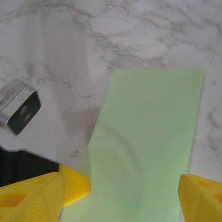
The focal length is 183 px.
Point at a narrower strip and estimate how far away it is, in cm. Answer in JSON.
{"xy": [153, 138], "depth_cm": 17.6}
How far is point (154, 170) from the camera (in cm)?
16.7
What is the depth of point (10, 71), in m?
0.330
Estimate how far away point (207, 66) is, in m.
0.173
